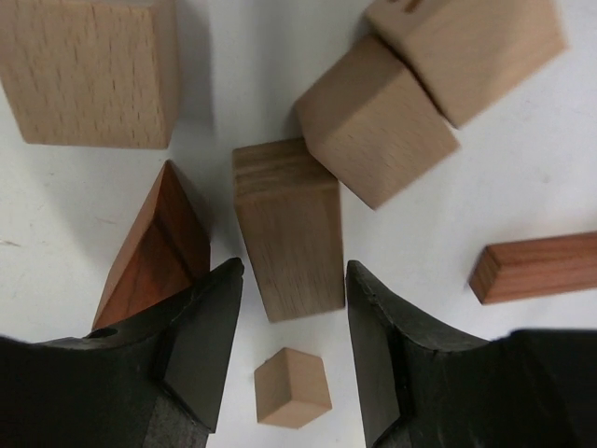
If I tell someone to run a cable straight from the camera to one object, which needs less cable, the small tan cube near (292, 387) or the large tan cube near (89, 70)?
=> the large tan cube
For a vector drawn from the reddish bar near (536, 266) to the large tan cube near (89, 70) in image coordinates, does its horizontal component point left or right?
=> left
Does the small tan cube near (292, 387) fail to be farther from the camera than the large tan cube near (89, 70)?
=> no
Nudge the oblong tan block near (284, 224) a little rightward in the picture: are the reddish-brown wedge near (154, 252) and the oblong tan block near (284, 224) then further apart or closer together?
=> further apart
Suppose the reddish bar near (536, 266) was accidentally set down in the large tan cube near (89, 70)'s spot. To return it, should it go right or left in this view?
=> right
